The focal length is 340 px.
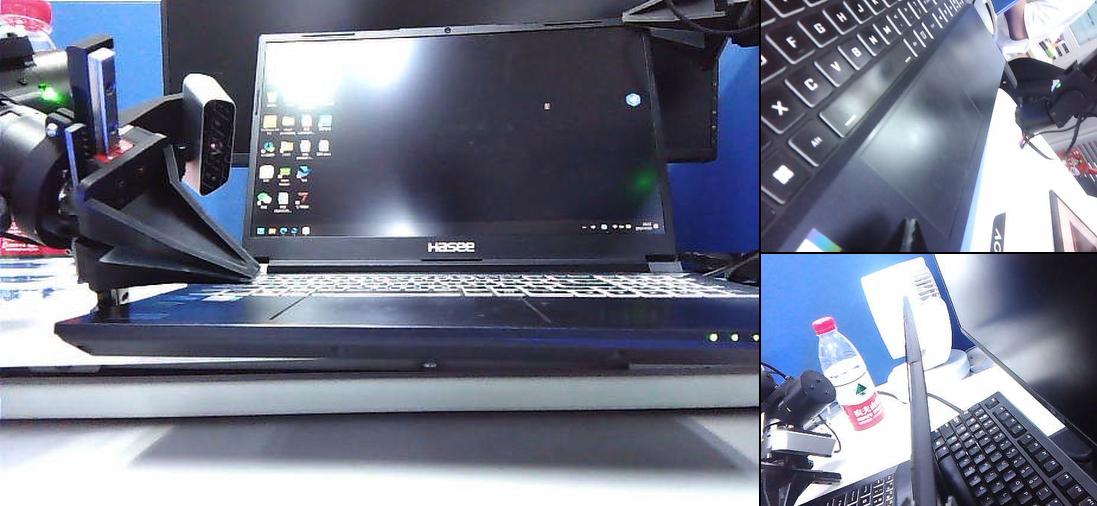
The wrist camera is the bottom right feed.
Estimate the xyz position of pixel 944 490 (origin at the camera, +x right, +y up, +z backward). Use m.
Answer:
(0.019, -0.134, -0.419)

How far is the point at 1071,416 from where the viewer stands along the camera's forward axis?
250 mm

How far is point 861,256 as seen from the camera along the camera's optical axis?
777mm

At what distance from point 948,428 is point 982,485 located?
0.145 m

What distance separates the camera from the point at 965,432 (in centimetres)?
49.5

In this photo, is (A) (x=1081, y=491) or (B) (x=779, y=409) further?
(B) (x=779, y=409)

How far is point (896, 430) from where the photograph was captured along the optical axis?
60.3 cm

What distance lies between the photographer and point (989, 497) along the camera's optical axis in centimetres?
37.2

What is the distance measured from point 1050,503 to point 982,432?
161 millimetres

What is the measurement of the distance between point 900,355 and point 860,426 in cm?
24.9

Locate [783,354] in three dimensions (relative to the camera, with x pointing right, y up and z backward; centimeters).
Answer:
(-35.2, 6.5, -87.1)

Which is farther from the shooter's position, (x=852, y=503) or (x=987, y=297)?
(x=852, y=503)

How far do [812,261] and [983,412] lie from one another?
0.534 meters

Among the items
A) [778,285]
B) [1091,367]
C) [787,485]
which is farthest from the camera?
[778,285]

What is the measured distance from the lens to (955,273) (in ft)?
1.429

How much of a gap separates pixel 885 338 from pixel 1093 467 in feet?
1.715

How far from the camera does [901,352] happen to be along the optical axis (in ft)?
2.540

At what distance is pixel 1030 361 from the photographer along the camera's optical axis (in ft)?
0.963

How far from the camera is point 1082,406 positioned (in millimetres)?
225

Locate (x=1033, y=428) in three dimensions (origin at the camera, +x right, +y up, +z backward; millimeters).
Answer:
(134, -62, -428)

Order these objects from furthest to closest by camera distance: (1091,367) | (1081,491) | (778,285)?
(778,285) → (1081,491) → (1091,367)

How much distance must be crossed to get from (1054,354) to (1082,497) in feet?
0.520

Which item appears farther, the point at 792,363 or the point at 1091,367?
the point at 792,363
